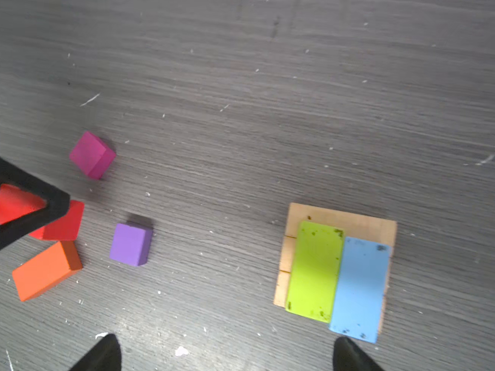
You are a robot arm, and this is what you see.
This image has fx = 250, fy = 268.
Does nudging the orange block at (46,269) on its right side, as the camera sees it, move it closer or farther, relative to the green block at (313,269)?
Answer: Farther
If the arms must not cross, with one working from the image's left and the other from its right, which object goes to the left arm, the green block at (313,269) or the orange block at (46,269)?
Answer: The orange block
